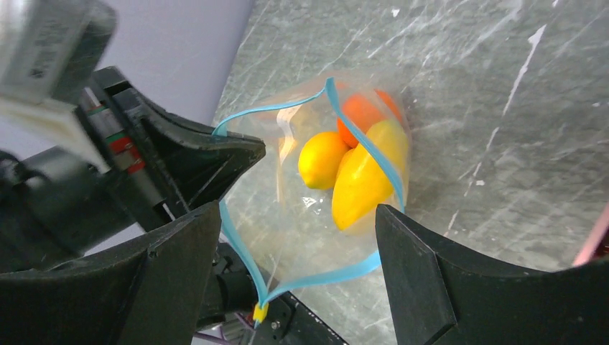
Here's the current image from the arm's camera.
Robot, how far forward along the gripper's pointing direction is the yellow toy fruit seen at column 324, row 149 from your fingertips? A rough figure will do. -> about 0.19 m
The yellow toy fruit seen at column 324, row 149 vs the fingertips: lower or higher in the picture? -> higher
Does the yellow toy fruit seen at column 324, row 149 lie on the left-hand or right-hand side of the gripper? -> right
